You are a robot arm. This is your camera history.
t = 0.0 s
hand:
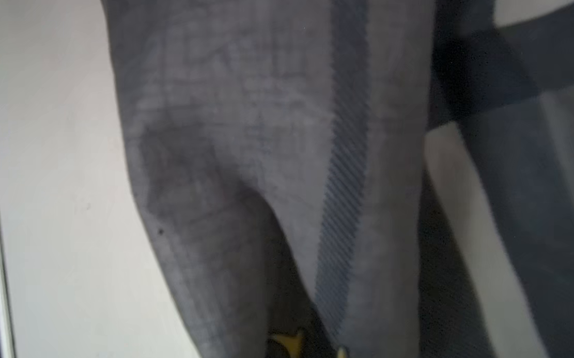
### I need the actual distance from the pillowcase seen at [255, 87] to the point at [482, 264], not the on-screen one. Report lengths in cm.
9.5 cm

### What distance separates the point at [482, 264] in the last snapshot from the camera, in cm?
12.0 cm

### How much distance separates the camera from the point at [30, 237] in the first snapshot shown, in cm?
16.9 cm

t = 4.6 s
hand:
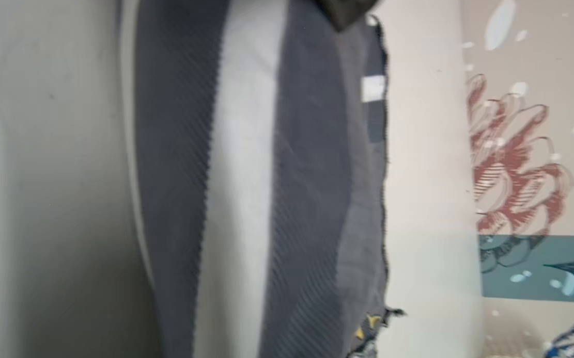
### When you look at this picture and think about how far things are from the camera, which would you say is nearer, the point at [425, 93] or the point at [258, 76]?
the point at [258, 76]

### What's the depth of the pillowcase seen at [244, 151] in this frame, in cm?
6.7 cm

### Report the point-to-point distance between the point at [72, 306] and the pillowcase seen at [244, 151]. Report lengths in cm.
6.5 cm

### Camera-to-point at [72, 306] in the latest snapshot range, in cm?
8.7 cm

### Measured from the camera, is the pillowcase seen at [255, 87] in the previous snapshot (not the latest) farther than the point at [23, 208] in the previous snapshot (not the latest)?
nope

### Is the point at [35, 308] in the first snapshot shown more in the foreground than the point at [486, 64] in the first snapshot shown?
nope

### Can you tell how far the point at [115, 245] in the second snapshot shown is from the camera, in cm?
9.8 cm

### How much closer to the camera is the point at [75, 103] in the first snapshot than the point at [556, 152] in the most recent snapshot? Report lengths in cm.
38.6 cm

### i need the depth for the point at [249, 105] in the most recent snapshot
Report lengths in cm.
6.9 cm

